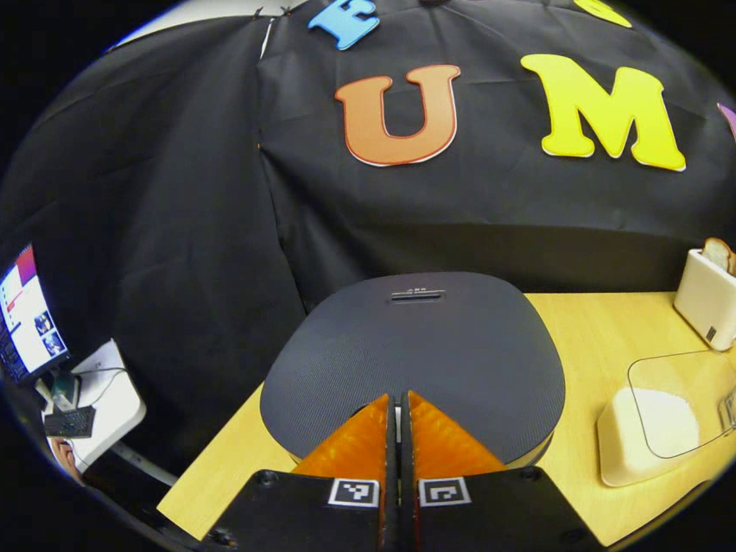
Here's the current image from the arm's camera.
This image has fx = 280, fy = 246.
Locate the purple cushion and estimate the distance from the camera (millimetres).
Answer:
purple cushion not found
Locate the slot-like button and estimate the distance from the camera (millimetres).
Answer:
(x=418, y=295), 246 mm
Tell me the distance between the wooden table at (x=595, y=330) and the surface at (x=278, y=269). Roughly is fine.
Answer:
840 mm
